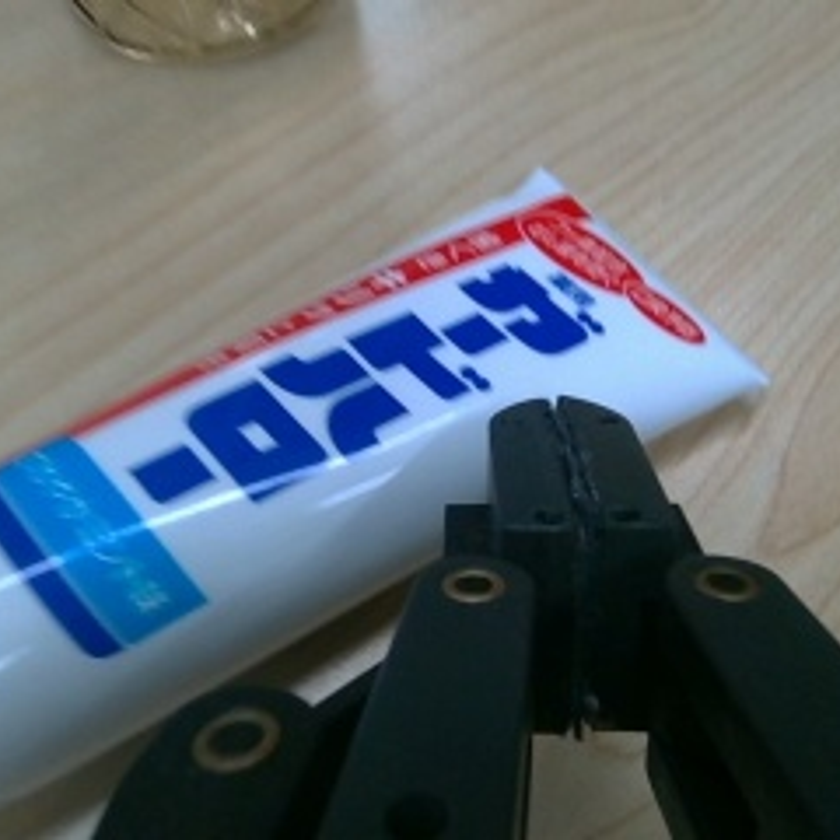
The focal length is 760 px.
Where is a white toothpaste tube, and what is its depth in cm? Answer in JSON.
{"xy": [71, 589], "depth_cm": 9.3}
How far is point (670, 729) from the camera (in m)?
0.073
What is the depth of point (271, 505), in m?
0.101
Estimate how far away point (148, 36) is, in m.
0.175
